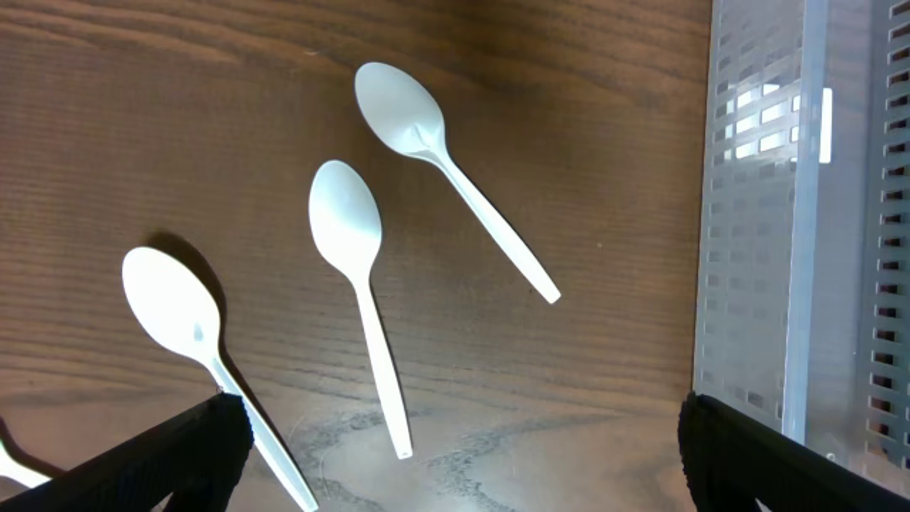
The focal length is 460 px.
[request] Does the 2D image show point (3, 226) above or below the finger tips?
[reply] above
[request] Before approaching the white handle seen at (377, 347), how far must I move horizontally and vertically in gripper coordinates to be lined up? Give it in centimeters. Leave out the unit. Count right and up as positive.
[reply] (-4.4, -8.6)
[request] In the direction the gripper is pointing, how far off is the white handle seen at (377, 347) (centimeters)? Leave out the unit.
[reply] 13.7
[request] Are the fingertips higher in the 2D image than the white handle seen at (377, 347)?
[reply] no
